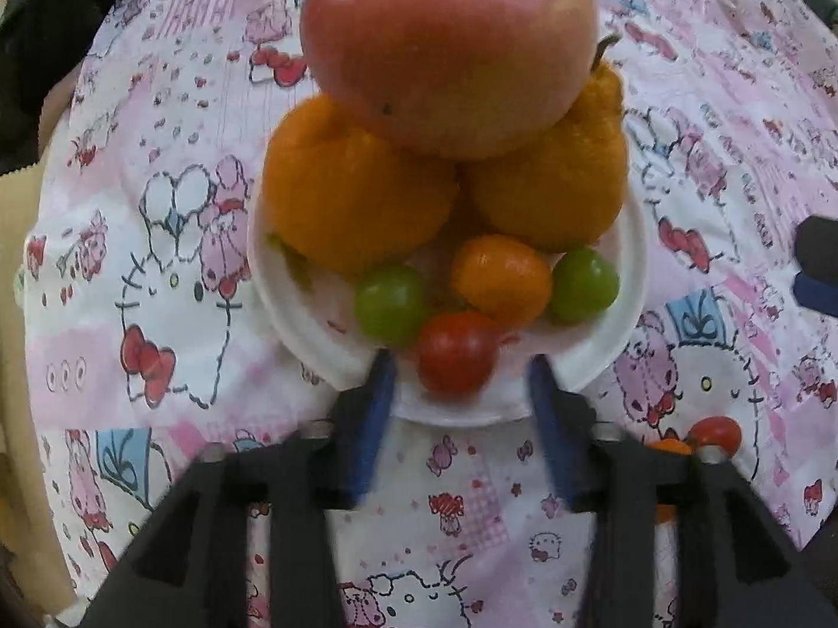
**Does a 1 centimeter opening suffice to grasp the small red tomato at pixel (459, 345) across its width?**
no

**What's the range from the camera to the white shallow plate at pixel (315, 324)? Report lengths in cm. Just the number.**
13.9

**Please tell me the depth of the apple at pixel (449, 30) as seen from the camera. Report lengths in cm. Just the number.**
5.9

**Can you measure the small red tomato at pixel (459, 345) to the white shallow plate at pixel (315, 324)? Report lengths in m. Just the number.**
0.060

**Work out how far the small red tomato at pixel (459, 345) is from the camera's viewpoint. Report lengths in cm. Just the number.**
12.7

